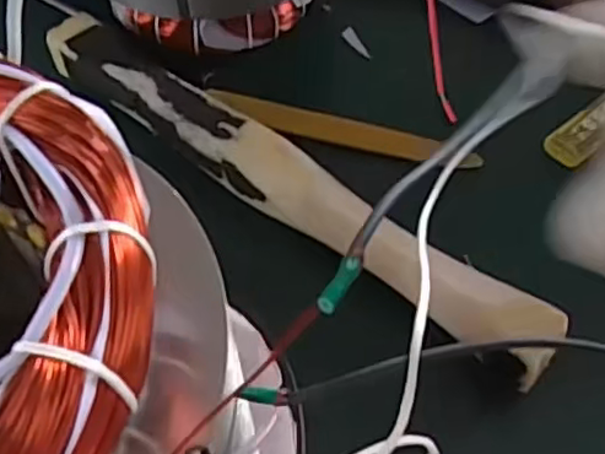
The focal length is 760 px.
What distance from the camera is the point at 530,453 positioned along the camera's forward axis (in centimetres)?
31.1

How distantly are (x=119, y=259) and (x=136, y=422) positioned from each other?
0.169 ft

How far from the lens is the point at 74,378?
13.4 centimetres

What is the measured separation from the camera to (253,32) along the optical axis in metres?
0.463

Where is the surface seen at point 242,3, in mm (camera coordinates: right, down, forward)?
(-35, -132, 448)

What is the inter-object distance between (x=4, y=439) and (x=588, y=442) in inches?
10.00

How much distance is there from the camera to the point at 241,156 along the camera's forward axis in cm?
38.1

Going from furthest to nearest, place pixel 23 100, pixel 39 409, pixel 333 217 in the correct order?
pixel 333 217
pixel 23 100
pixel 39 409

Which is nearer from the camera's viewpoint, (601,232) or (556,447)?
(601,232)

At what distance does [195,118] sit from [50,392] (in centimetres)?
27.5

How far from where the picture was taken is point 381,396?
0.322 metres

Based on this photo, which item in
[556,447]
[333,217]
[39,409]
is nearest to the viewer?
[39,409]

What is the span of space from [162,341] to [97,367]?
0.061 metres

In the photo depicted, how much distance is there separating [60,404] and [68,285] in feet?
0.074

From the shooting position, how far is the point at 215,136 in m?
0.386

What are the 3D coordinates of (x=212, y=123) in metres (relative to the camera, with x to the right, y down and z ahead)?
(-0.046, -0.053, 0.390)

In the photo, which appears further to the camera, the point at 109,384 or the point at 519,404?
the point at 519,404

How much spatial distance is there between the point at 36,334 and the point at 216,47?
35.0 cm

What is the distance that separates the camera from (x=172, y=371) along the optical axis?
0.195 meters

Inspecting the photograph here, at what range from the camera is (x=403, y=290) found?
0.344 metres

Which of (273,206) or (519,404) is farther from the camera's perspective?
(273,206)

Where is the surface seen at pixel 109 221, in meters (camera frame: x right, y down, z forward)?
(-0.038, -0.001, 0.149)

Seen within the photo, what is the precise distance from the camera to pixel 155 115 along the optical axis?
0.408 m
